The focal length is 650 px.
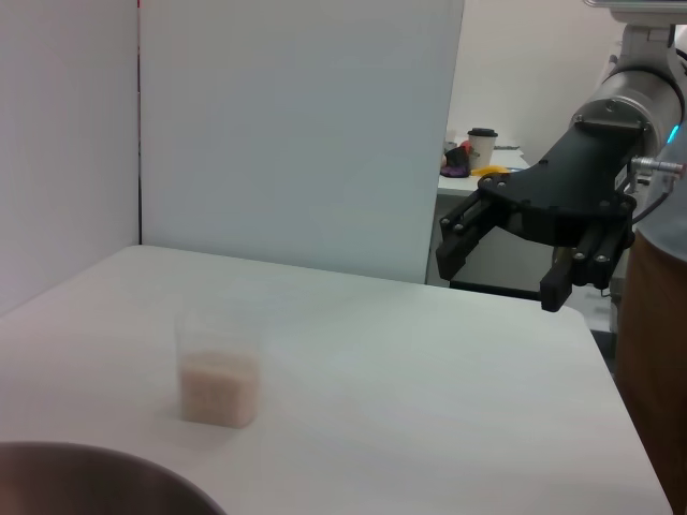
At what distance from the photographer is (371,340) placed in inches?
26.00

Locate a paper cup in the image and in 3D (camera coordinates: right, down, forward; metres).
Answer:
[482, 146], at (0.429, -0.334, 1.925)

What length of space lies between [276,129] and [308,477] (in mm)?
493

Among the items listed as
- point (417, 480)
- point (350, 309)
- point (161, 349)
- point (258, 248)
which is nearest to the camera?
point (417, 480)

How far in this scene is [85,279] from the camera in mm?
755

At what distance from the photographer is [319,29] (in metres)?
0.777

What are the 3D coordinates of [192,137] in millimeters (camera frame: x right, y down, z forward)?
(-185, -158, 845)

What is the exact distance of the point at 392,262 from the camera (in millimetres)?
849

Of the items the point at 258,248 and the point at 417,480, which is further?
the point at 258,248

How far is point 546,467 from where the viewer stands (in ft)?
1.576

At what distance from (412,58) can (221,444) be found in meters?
0.504

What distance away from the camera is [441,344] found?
0.666 meters

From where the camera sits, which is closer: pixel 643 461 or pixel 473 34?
pixel 643 461

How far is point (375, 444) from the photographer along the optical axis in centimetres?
48.8

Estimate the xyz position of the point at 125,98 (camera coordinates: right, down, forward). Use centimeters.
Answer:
(-25.9, -19.9, 80.7)

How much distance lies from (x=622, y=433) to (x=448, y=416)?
14.0 centimetres

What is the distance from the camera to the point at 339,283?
0.809 meters

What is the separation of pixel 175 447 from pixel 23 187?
331 mm
